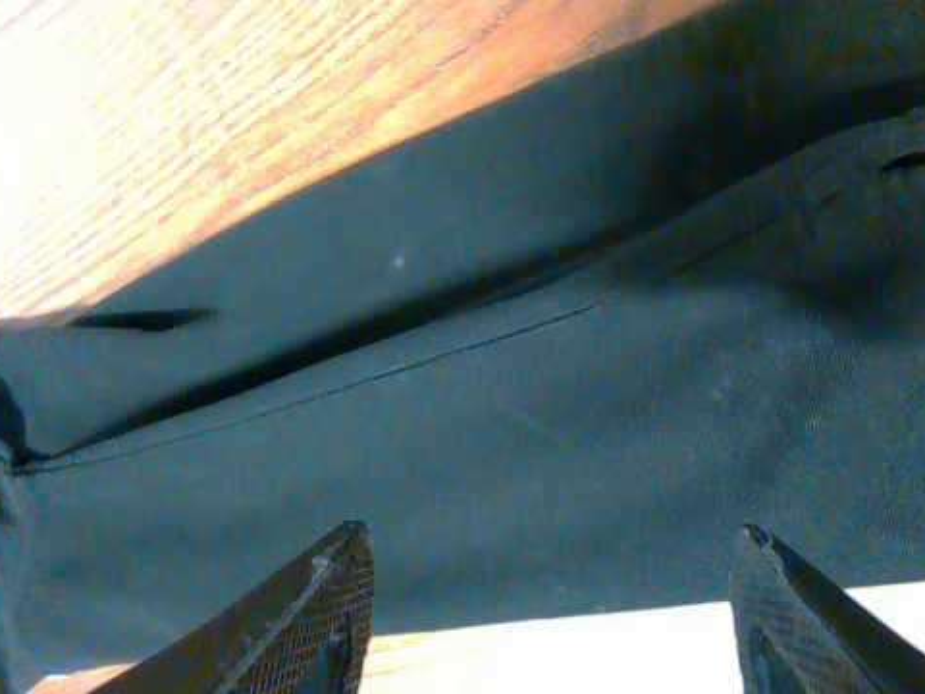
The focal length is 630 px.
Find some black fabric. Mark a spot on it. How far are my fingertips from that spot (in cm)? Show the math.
Where the fingertips would meet: at (552, 574), depth ~ 9.5 cm
Black fabric: at (740, 288), depth ~ 18.9 cm
Forward = object depth - fingertip depth = 18.9 - 9.5 = 9.4 cm
Right of the fingertips ~ 5.7 cm
Down from the fingertips ~ -5.2 cm
Straight-line distance = sqrt(forward**2 + right**2 + down**2) = sqrt(9.4**2 + 5.7**2 + (-5.2)**2) = 12.2 cm
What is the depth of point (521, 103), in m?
0.213
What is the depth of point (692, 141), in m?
0.194
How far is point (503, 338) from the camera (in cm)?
21.7
